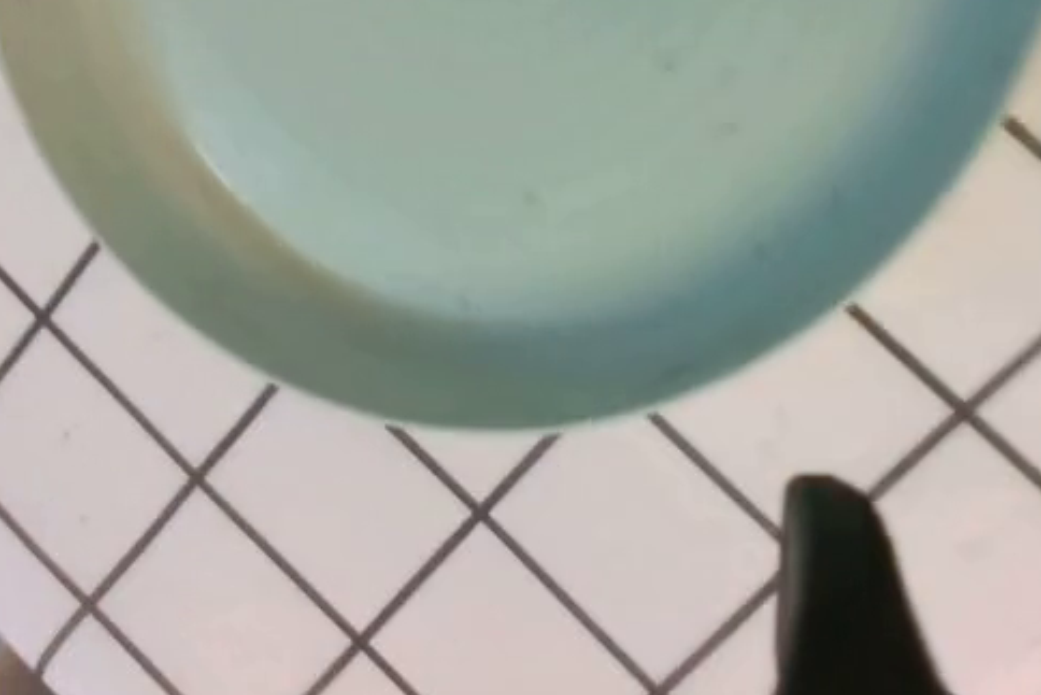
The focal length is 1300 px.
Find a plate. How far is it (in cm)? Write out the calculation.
Location: (502, 41)
Opposite edges: (3, 51), (1027, 51)
Size in pixels = 1027 − 3 = 1024 px
Real size ≈ 21.4 cm
Depth = focal length × real size ÷ size in pixels = 1300 × 21.4 ÷ 1024 = 27.2 cm
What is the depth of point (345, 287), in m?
0.304
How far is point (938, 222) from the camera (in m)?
0.261
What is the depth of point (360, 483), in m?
0.323
